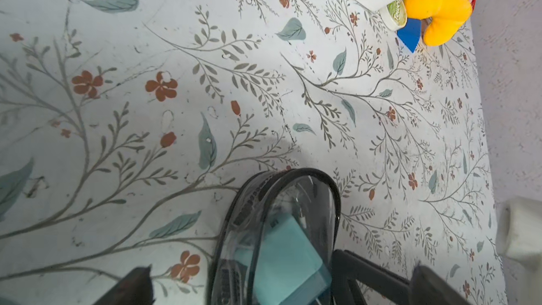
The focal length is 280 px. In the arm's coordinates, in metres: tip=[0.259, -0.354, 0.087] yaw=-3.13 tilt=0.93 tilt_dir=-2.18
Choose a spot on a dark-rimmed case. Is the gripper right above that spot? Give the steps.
Dark-rimmed case: at (276, 264)
Where the gripper would land: (203, 249)
Offset right in the image ≈ 0.027 m
Offset up in the image ≈ -0.005 m
Image right, in the arm's axes = (cos(yaw), sin(yaw)) = (cos(-3.13), sin(-3.13)) = (-1.000, -0.012)
Image up, in the arm's axes = (-sin(yaw), cos(yaw)) = (0.012, -1.000)
Move = offset right · image right + offset up · image up = 0.027 · (-1.000, -0.012) + (-0.005) · (0.012, -1.000) = (-0.027, 0.005) m
Goal = tip + move = (0.259, -0.354) + (-0.027, 0.005) = (0.232, -0.349) m
Length of the move = √((-0.027)² + 0.005²) = 0.027 m
Lined up (within 0.02 m)? 0.027 ≥ 0.02, so no
